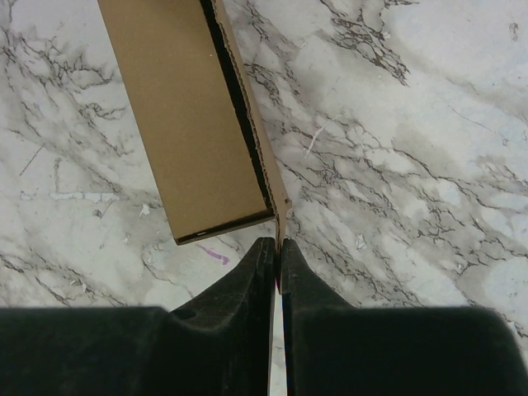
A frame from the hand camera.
How far away is the cardboard at (222, 189) from the hand's fingertips? No need to be exact. Tell me briefly.
Around 4 cm, I'd say.
